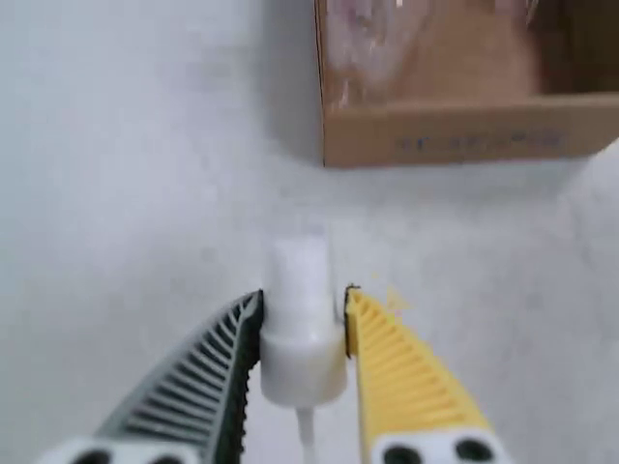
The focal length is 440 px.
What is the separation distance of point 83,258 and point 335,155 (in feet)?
0.49

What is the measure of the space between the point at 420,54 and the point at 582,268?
0.16 metres

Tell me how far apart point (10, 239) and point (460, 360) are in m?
0.25

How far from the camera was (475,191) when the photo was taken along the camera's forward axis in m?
0.25

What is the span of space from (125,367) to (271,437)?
3.22 inches

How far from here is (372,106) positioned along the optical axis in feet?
0.67

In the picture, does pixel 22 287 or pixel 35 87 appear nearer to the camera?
pixel 22 287

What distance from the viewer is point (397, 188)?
25.0 centimetres

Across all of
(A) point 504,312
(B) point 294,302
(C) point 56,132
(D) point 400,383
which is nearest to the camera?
(D) point 400,383

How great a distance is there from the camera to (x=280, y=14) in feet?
0.97

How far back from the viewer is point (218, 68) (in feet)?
0.92

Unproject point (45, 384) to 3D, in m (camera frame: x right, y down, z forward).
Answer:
(-0.133, 0.076, 0.221)

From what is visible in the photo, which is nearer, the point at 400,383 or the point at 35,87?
the point at 400,383

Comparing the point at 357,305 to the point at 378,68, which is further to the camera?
the point at 378,68

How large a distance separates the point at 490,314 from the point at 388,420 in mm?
162

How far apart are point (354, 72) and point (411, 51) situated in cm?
3.9

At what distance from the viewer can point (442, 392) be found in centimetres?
8.9

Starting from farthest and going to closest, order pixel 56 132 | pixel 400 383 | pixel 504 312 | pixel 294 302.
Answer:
pixel 56 132 > pixel 504 312 > pixel 294 302 > pixel 400 383

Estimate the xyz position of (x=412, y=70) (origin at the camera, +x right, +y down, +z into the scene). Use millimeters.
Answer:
(63, -101, 272)

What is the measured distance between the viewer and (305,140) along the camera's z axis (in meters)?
0.26

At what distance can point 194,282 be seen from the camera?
9.30 inches

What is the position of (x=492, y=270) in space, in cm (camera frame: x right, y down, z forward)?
(9.7, 2.0, 23.4)

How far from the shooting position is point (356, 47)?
0.28 meters
